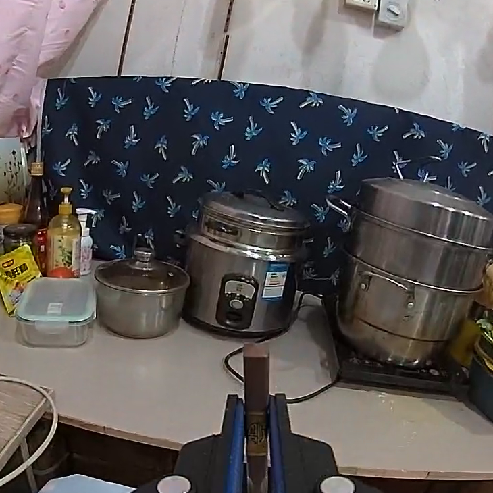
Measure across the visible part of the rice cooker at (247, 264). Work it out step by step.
True size ≈ 22.4 cm
Edge pixels: (188, 256), (300, 272)
Size in pixels = √((300 − 188)² + (272 − 256)²) = 113 px
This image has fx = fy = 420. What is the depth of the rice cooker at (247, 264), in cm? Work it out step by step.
Depth = focal length × true size ÷ size in pixels = 420 × 22.4 ÷ 113 = 83.3 cm
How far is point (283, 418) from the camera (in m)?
0.112
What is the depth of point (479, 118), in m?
0.999
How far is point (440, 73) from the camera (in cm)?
96.2
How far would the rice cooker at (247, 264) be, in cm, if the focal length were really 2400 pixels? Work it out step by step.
Depth = focal length × true size ÷ size in pixels = 2400 × 22.4 ÷ 113 = 475.8 cm
